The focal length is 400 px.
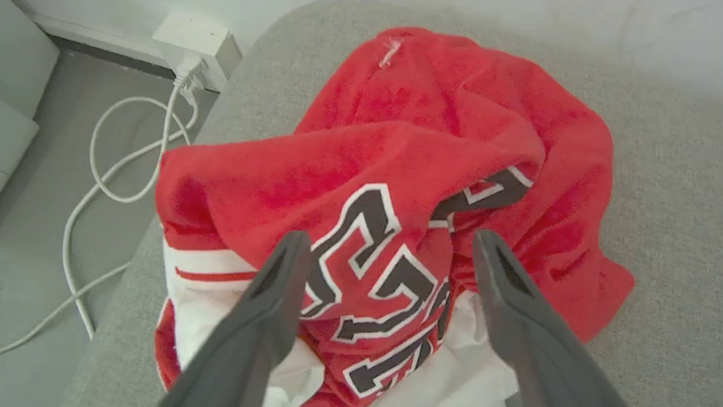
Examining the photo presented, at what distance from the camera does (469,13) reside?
1.204 feet

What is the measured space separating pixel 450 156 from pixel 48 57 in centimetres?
82.4

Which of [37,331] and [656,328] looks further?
[37,331]

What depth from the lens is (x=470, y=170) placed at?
0.144 m

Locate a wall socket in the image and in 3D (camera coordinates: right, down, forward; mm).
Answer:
(193,38), at (-237, -232, 576)

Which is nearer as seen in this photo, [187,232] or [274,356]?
[274,356]

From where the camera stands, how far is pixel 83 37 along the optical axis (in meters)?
0.696

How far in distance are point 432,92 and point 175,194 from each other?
0.148 metres

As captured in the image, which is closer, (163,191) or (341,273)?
(341,273)

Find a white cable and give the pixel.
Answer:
[99,168]

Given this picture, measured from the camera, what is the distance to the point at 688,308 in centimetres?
20.7

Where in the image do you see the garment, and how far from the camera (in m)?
(416, 138), 0.149 m

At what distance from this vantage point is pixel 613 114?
0.269 meters

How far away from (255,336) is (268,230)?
8.2 cm

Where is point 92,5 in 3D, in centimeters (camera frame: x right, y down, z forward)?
(-39.2, -28.9, 59.7)

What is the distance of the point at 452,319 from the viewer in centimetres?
20.5

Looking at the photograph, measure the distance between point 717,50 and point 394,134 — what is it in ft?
1.125

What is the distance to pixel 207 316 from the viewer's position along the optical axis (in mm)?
164

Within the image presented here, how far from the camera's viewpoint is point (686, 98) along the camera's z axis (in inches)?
11.15

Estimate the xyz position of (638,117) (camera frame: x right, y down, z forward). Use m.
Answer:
(0.202, -0.062, 0.269)
